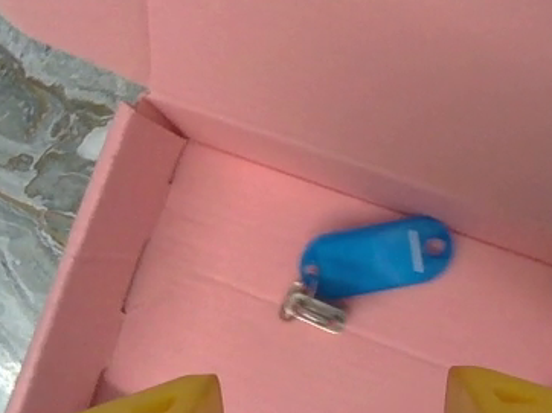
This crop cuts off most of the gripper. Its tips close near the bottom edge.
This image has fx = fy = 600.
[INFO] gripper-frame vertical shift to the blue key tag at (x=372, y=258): down: 0.03 m
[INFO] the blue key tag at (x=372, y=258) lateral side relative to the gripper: right
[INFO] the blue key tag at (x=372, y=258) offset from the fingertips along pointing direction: 0.09 m
